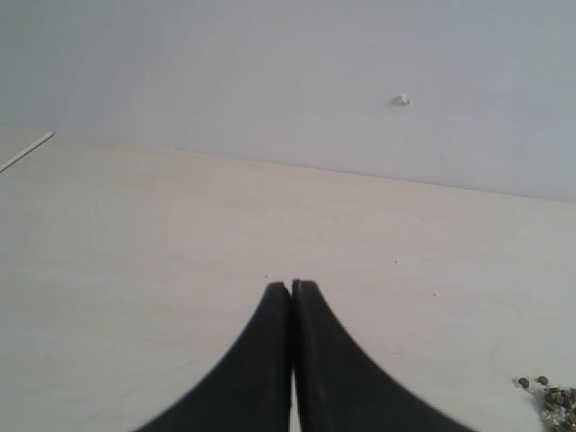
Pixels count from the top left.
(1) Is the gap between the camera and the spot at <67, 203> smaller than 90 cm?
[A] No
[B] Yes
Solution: [B] Yes
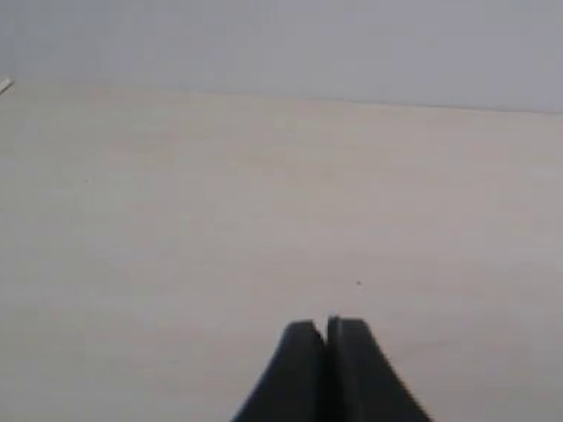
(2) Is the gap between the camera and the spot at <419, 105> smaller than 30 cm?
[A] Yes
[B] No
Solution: [B] No
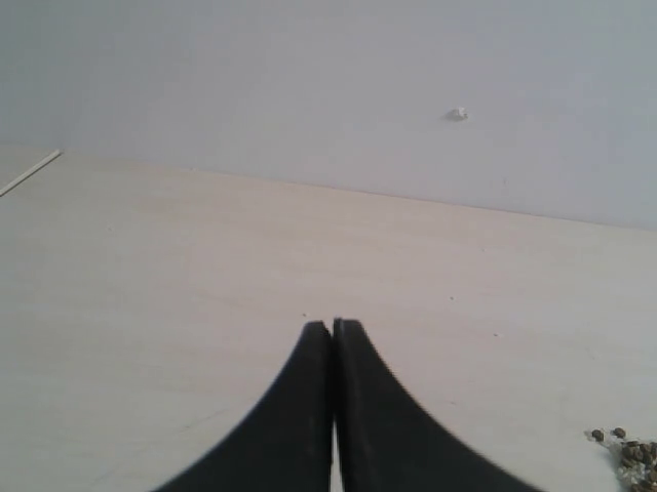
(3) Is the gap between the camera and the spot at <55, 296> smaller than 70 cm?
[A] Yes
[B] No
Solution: [A] Yes
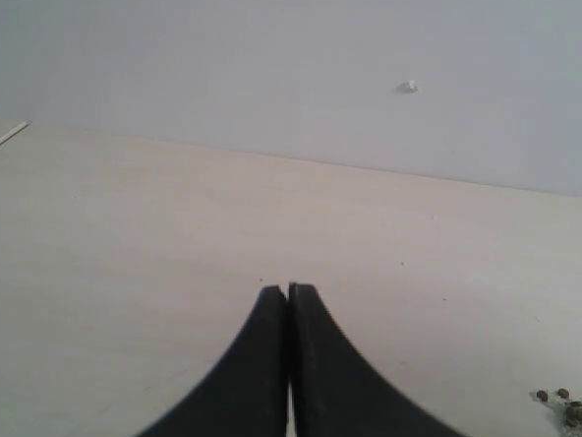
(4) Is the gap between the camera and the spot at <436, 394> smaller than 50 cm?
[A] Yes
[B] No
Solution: [A] Yes
